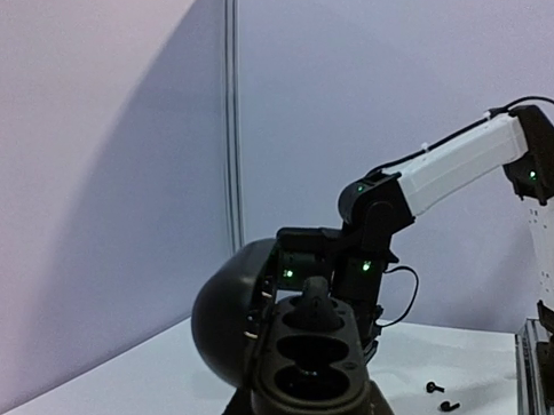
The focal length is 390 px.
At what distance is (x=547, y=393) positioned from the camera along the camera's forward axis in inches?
17.88

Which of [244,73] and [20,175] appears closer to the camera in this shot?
[20,175]

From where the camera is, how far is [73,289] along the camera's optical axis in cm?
62.3

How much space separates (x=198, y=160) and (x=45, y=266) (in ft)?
1.479

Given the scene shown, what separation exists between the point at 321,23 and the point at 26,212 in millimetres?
734

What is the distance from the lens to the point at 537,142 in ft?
1.261

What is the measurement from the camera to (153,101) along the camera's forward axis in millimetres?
772

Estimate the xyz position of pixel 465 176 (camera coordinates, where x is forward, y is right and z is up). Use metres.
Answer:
(0.405, 0.213, 0.034)

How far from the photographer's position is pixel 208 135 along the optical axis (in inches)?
37.24

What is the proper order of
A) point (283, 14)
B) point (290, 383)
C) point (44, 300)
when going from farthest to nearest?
point (283, 14)
point (44, 300)
point (290, 383)

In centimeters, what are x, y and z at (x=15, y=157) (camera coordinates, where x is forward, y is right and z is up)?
(51.4, -41.0, 7.5)

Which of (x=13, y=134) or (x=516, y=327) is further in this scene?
(x=516, y=327)

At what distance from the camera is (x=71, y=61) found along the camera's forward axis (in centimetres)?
58.3

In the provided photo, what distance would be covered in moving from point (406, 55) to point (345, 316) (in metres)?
0.790

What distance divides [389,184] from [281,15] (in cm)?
68.1

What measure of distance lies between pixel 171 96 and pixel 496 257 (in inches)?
30.81

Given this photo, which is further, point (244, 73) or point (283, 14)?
point (244, 73)

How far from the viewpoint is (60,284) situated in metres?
0.598

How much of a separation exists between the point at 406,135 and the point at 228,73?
0.486 metres

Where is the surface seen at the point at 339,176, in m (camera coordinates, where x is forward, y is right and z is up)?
(0.885, 0.143, 0.071)

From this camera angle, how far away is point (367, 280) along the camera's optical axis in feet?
1.363

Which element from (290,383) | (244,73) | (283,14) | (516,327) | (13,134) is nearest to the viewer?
(290,383)

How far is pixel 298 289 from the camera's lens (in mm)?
409
